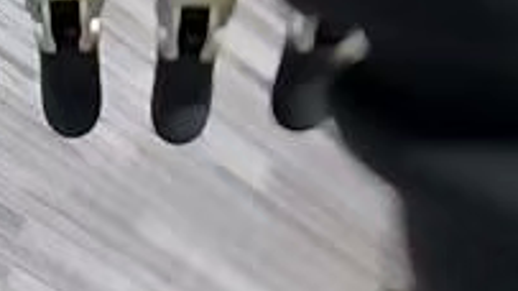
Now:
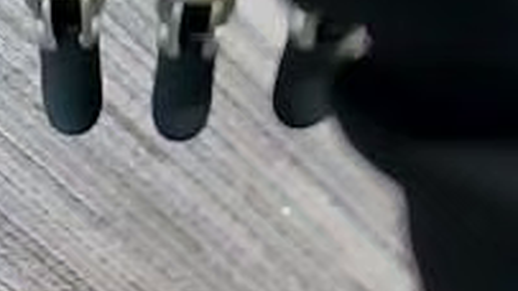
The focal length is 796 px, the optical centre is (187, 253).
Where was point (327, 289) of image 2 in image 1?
[193, 182]
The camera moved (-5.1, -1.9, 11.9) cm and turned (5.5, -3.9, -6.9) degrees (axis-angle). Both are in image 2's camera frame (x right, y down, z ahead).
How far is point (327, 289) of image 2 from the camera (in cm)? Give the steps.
Same point in image 1: (193, 182)
Lens distortion: small
Corrected for the turn = (193, 182) rotated by (-5.5, 3.9, 6.9) degrees = (251, 263)
Disparity in x = 251 - 327 = -76 px
Pixels from centre = 251 - 187 = 64 px
Depth = (focal length * move right - pixels from centre * move ahead) / disparity = (796 * (-5.1) - 64 * 11.9) / (-76) = (-4059.6 - 761.6) / (-76) = -4821.2 / (-76) = 63.4 cm
